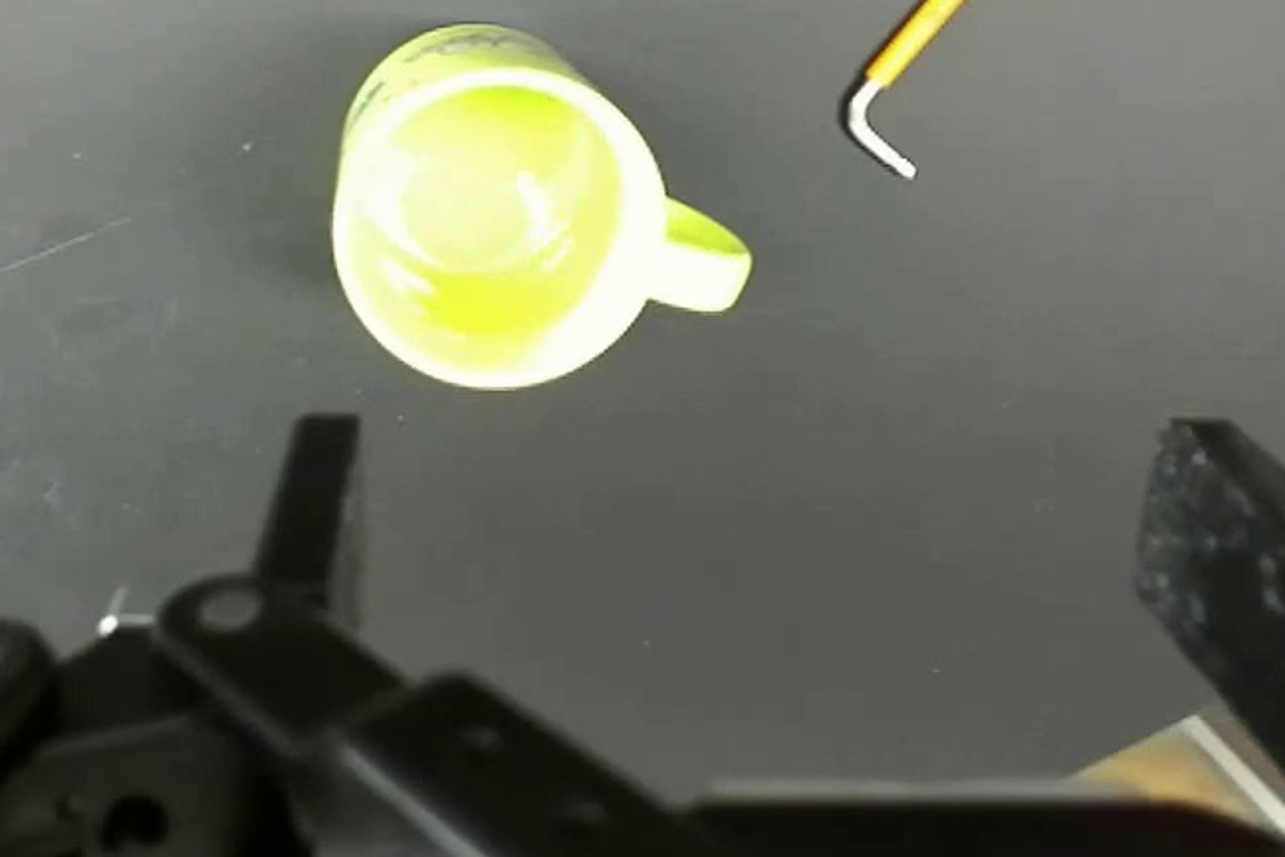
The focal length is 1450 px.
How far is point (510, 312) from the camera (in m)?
0.413
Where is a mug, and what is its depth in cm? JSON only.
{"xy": [494, 221], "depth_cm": 45.3}
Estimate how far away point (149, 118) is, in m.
0.457
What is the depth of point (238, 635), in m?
0.112
